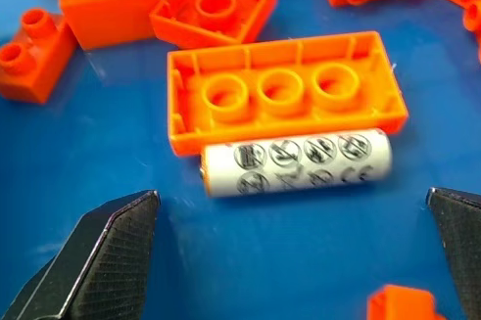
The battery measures 1.4 centimetres across.
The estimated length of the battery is 5.0 centimetres.
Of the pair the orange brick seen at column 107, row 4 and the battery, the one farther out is the orange brick.
